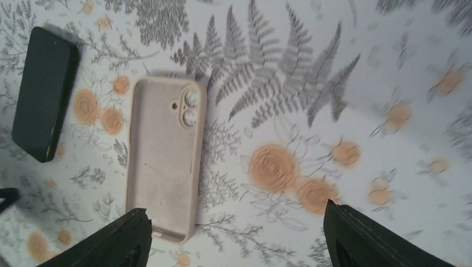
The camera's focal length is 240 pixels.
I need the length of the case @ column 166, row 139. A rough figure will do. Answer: ~155 millimetres
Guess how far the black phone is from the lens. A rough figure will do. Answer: ~261 millimetres
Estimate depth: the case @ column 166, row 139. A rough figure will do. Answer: ~229 millimetres
